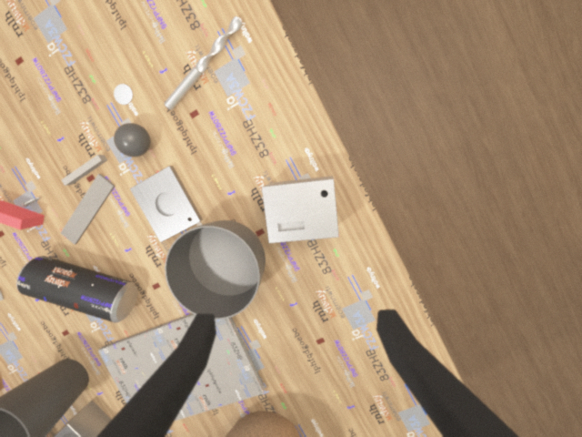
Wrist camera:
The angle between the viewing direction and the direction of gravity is 12 degrees.
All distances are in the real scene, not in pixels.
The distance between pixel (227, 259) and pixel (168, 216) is 9.3 cm.
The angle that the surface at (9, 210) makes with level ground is 88 degrees.
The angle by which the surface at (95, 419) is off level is 90 degrees.
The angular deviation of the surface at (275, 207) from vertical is 90 degrees.
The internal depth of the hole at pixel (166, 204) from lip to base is 0.5 cm.
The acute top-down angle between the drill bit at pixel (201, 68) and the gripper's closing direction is 44 degrees.
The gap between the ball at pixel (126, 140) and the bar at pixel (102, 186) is 5.1 cm.
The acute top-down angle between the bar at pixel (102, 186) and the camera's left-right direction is 51 degrees.
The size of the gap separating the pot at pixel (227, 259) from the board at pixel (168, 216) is 0.6 cm.
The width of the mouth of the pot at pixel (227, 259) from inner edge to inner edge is 10.7 cm.
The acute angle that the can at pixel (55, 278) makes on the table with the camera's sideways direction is 15 degrees.
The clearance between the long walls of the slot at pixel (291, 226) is 0.9 cm.
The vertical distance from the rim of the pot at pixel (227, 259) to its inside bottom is 5.4 cm.
